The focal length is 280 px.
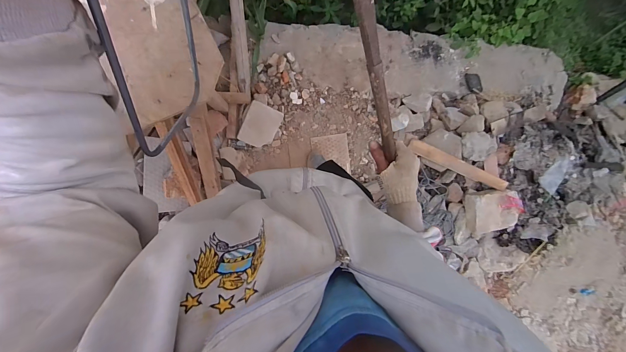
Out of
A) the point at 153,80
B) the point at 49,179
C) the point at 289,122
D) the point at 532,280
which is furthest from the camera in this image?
the point at 532,280

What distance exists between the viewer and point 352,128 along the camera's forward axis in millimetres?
1499

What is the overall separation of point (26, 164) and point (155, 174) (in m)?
1.077

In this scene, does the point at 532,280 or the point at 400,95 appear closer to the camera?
the point at 400,95

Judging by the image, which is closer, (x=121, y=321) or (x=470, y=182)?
(x=121, y=321)

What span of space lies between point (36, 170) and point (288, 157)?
1.279 m

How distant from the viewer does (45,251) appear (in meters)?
0.185

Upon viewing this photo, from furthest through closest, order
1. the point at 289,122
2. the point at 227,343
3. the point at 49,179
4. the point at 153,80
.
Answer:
the point at 289,122, the point at 153,80, the point at 49,179, the point at 227,343

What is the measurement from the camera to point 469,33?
150.9 cm

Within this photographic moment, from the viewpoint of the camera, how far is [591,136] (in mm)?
1742

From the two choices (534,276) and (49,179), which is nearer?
(49,179)

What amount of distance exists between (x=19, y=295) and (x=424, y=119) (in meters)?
1.598

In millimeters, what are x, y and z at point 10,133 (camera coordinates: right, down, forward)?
(-208, -30, 190)

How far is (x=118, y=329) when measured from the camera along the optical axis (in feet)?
0.472

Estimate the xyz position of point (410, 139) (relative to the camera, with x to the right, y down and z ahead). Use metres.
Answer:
(0.506, -0.191, 1.438)

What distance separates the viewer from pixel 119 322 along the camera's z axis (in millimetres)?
147

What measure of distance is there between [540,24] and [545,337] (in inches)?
78.52

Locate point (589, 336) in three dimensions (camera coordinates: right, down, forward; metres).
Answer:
(1.875, 1.087, 1.868)

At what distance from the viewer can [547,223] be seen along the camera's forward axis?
158.5 cm

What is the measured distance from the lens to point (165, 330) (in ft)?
0.475

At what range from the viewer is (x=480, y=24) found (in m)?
1.501

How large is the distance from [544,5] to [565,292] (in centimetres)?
178.1

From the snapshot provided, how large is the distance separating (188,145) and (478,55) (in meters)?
1.561
